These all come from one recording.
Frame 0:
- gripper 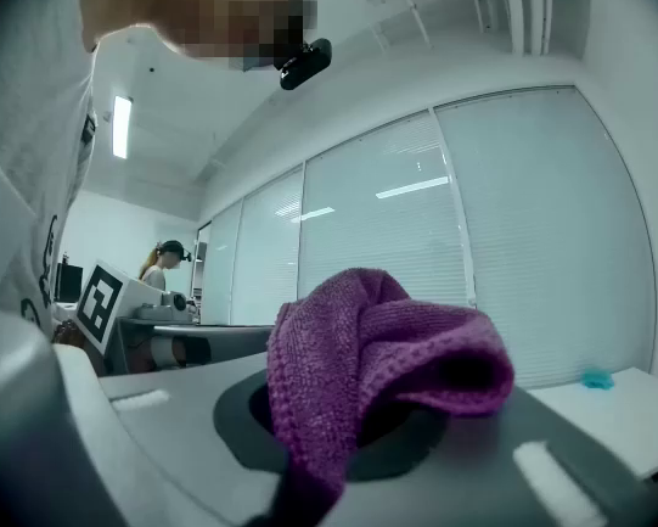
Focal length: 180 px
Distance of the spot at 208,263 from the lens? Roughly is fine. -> 2.9 metres
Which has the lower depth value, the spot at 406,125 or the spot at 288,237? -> the spot at 406,125
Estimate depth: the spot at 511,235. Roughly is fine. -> 0.6 metres
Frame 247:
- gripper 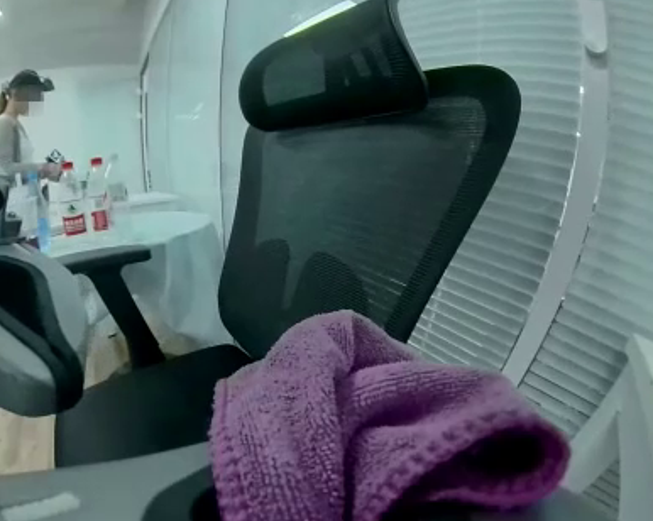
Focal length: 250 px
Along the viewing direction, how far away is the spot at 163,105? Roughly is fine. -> 1.7 metres
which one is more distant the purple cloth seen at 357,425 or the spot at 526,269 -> the spot at 526,269
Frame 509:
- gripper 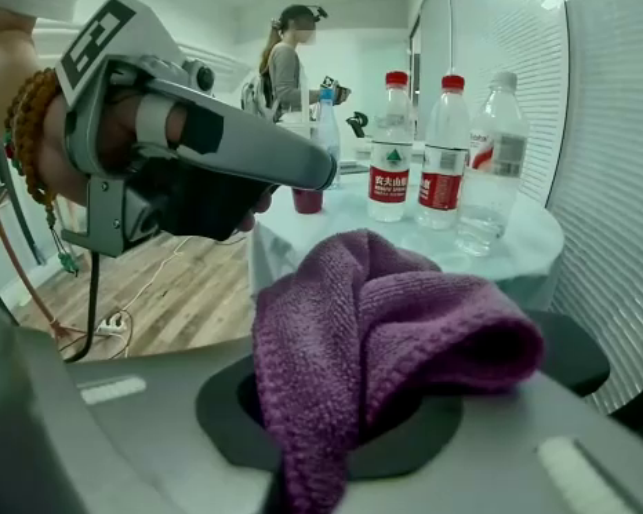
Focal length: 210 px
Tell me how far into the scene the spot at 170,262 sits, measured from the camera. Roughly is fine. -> 1.5 metres
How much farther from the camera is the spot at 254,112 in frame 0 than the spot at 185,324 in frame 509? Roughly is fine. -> 1.0 metres
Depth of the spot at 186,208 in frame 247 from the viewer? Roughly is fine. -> 1.5 metres
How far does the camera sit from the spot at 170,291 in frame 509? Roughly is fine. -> 1.2 metres
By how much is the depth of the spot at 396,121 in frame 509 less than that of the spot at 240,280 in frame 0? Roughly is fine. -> 1.8 metres
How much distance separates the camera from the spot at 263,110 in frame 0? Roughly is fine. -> 2.0 metres
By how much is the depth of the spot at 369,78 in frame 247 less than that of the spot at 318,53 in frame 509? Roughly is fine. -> 2.5 metres
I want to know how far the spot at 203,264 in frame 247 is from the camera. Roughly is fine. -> 0.8 metres
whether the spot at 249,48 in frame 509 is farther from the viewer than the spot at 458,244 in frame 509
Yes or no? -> yes
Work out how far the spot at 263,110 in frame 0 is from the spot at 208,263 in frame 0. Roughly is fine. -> 2.6 metres
